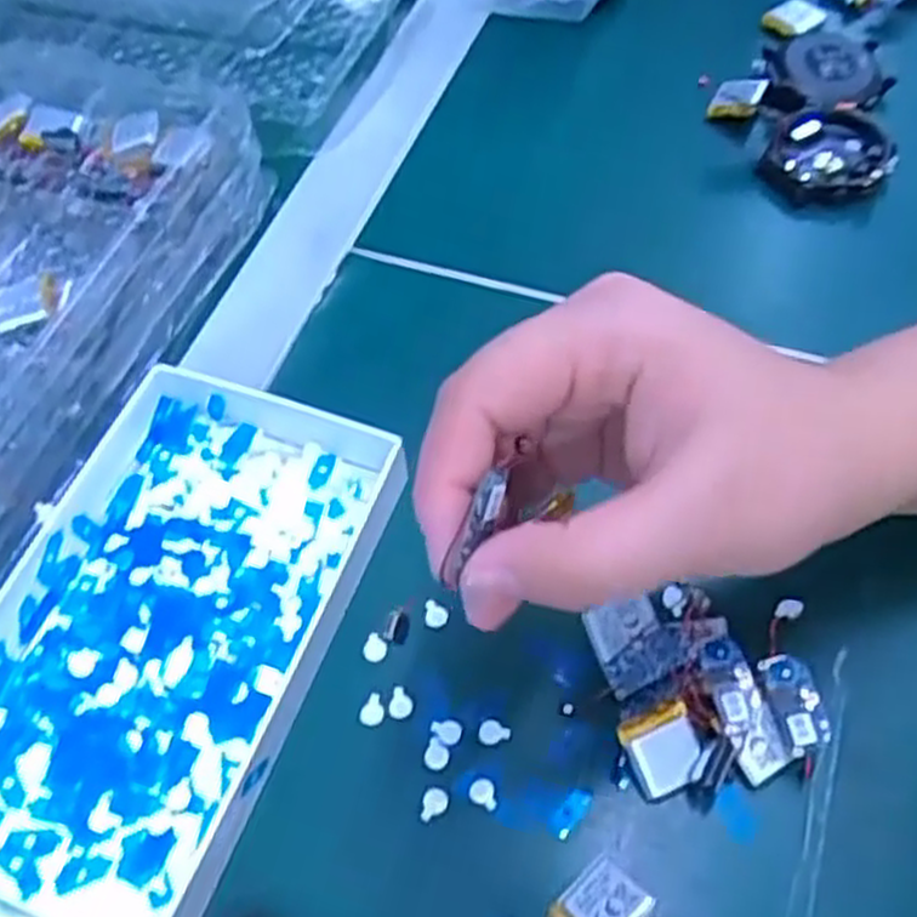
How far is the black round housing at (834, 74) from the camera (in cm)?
42.3
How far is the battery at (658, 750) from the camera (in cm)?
27.3
